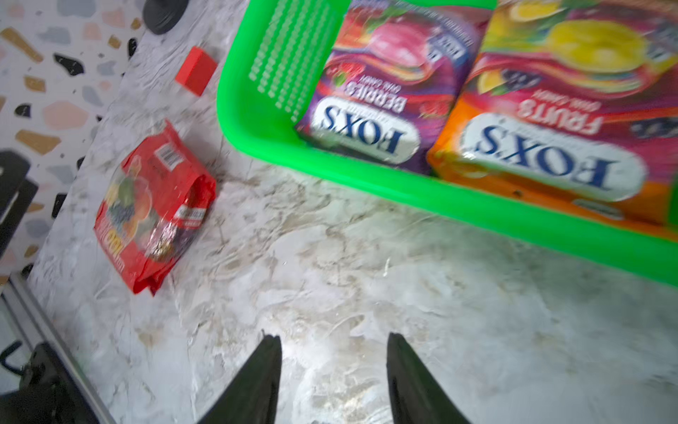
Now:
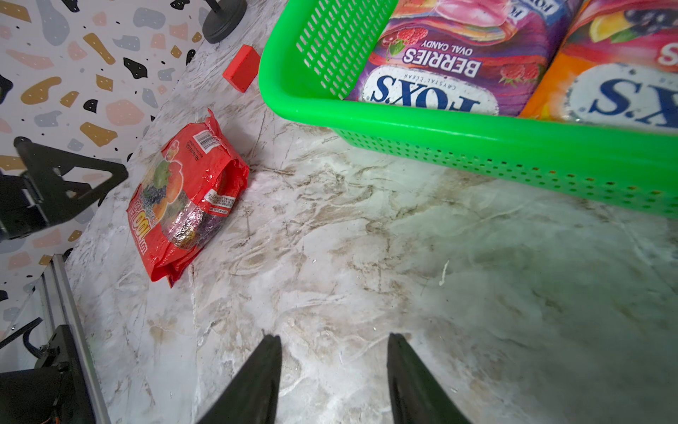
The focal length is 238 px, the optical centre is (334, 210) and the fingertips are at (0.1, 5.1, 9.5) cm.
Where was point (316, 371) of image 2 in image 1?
[294, 352]
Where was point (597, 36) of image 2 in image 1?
[483, 89]
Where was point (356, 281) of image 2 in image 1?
[320, 278]
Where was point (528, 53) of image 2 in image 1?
[441, 92]
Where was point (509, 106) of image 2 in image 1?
[427, 137]
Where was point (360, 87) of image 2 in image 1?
[311, 115]
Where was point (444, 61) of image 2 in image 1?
[378, 96]
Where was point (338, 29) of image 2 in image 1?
[285, 57]
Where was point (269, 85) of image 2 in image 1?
[228, 121]
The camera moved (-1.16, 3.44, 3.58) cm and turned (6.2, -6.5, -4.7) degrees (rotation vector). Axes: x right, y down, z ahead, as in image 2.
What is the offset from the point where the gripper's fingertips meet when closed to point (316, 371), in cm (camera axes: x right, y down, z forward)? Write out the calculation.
In image 1: (294, 352)
Lens distortion: small, but non-square pixels can throw off triangulation
Depth by eye ~ 19.0 cm
Right of the camera ~ -1.4 cm
Down from the camera ~ 12.0 cm
Offset = (right, down, depth) - fingertips = (-1.4, 12.0, 19.0) - (0.1, 5.1, 9.5) = (-1.5, 6.9, 9.5) cm
Would the fingertips close on that exact spot? no
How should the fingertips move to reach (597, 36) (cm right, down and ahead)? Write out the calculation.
In image 1: (483, 89)
Lens distortion: small
With the camera's turn undone = (483, 89) rotated by (-6.2, 6.5, 4.7) degrees = (524, 125)
Disparity in y = 125 - 36 = 89 px
Pixels from centre = 125 - 210 = -85 px
Depth = (focal length * move down - pixels from centre * move ahead) / disparity = (238 * 3.44 - (-85) * 3.58) / 89 = (818.72 - (-304.3)) / 89 = 1123.02 / 89 = 12.6 cm
Right of the camera ~ 14.0 cm
Down from the camera ~ -8.6 cm
Offset = (right, down, depth) - fingertips = (14.0, -8.6, 12.6) - (0.1, 5.1, 9.5) = (13.9, -13.7, 3.1) cm
Would the fingertips close on that exact spot? no
